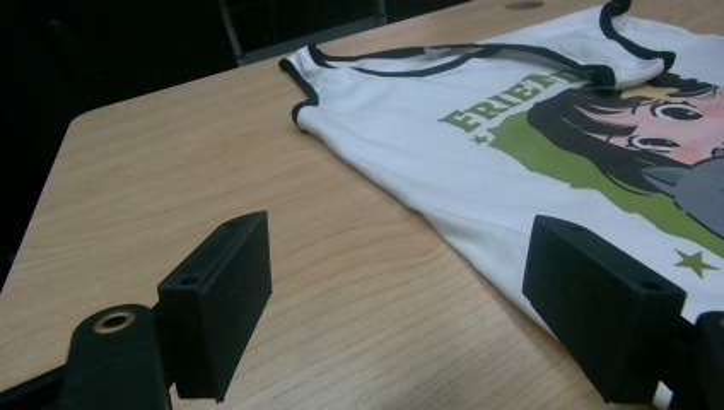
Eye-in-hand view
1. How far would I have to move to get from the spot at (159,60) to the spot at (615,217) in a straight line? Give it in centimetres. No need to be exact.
Roughly 193 cm
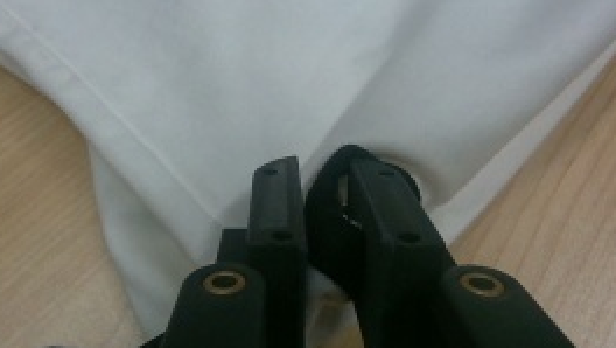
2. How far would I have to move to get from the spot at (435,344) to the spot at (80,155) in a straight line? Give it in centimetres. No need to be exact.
Roughly 11 cm
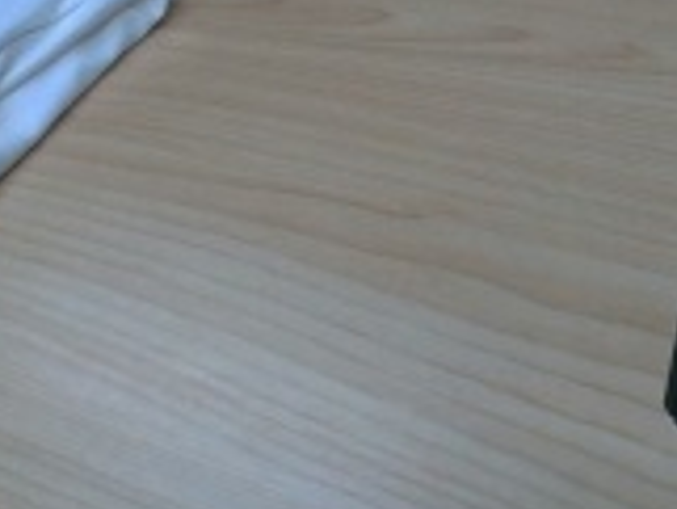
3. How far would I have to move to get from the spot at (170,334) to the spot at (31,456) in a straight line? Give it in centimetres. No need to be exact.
Roughly 4 cm
